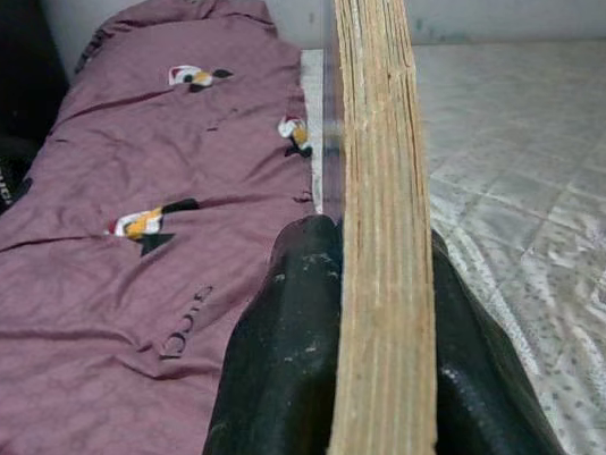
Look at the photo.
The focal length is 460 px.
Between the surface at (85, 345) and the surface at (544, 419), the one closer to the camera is the surface at (544, 419).
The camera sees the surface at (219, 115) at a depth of 84.1cm.
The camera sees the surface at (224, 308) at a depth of 49.6cm.
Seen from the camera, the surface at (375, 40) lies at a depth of 7.6cm.
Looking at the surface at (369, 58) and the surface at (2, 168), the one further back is the surface at (2, 168).
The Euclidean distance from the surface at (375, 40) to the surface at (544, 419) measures 6.4cm.
